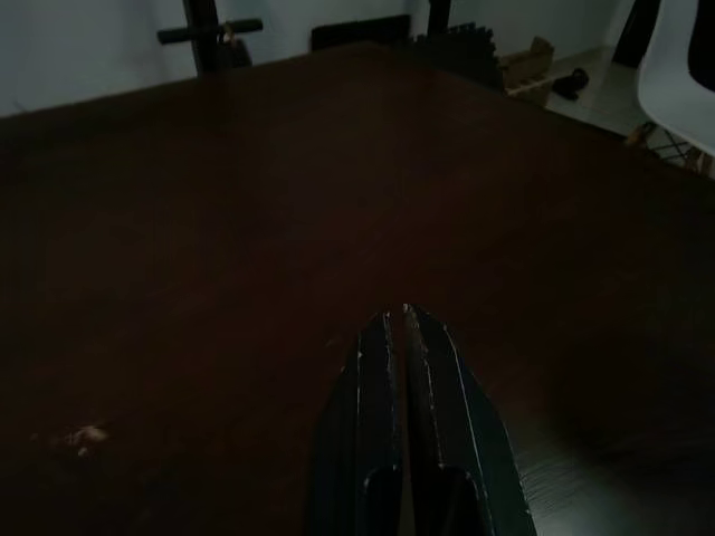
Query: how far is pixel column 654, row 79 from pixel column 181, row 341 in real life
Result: 143.9 cm
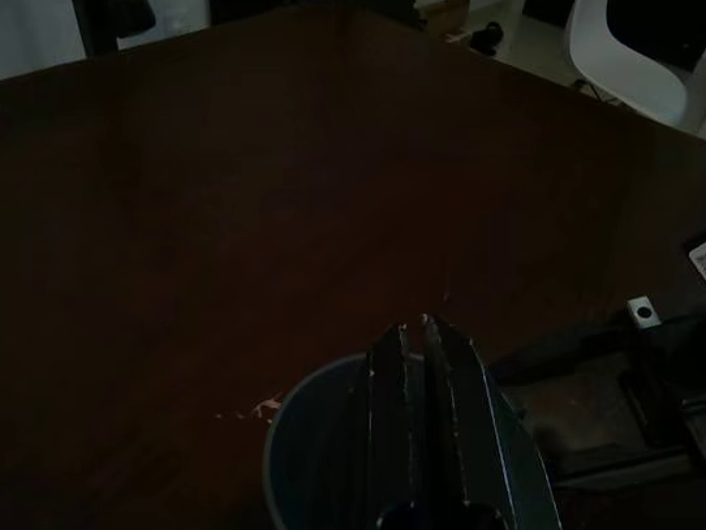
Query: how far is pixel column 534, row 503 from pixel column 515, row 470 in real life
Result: 0.4 cm
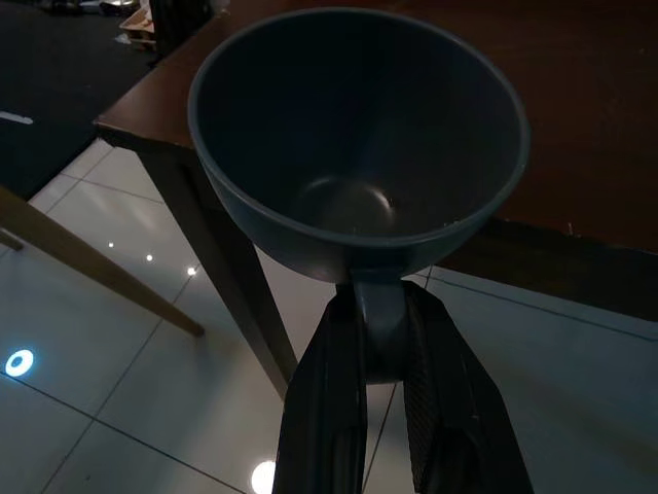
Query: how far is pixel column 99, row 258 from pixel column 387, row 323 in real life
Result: 71.2 cm
